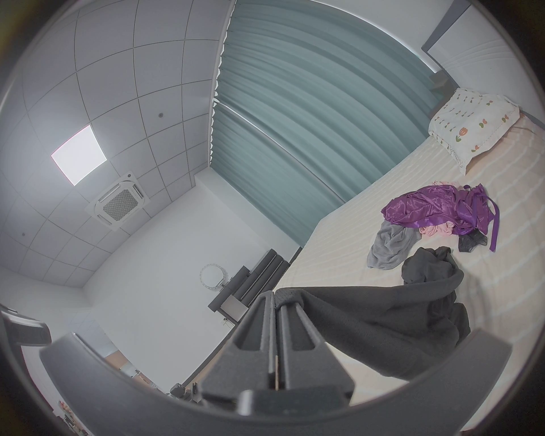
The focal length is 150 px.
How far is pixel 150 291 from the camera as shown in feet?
7.203

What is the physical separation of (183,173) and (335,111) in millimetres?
2900

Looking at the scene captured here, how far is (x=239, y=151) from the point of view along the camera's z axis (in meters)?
2.375

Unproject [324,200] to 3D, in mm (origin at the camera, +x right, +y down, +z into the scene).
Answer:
(743, -247, 2030)

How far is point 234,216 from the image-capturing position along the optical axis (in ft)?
10.147

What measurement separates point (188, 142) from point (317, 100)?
2.198m

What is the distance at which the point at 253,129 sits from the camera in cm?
193.0

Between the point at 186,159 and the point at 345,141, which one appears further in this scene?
the point at 186,159

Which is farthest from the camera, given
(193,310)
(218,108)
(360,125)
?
(193,310)

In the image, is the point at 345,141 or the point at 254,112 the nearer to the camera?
the point at 345,141

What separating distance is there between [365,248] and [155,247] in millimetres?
3495

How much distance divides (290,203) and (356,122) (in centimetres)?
158.0

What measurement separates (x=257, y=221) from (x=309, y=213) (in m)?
1.200

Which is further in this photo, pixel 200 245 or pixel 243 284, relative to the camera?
pixel 200 245

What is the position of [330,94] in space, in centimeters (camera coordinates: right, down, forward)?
(57.0, -119.4, 110.6)

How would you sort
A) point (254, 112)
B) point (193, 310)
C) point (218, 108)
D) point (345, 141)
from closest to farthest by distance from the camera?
point (345, 141)
point (254, 112)
point (218, 108)
point (193, 310)

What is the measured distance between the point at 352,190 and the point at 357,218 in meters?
0.821

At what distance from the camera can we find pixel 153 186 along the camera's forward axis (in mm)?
2215

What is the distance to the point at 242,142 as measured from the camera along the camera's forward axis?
7.247 ft

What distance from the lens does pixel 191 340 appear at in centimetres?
208.6

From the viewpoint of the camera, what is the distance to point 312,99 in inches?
48.39

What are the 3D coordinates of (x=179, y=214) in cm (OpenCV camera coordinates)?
(-207.8, -9.0, 297.0)

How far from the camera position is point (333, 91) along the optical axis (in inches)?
42.25
